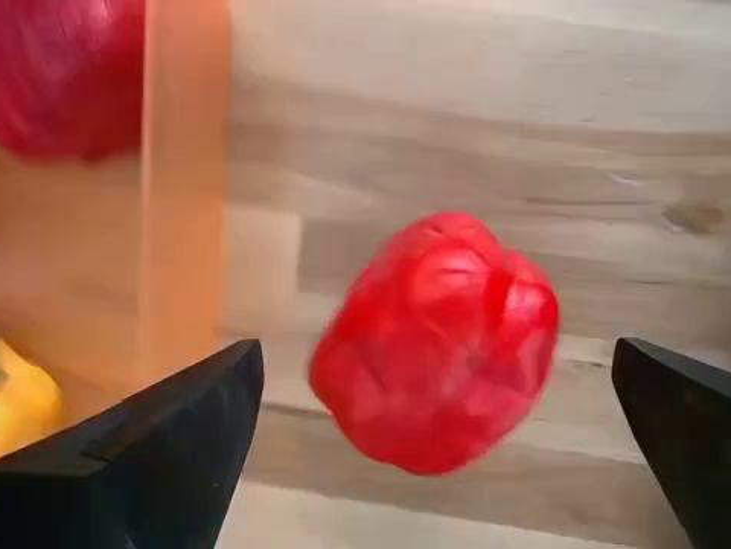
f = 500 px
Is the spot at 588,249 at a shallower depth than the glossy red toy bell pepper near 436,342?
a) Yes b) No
b) No

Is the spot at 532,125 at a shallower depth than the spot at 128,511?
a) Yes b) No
b) No

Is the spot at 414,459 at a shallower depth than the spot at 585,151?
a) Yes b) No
a) Yes

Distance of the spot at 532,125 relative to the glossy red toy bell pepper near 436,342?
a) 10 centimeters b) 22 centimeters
a) 10 centimeters

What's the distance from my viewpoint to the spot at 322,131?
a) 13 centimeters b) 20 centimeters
b) 20 centimeters

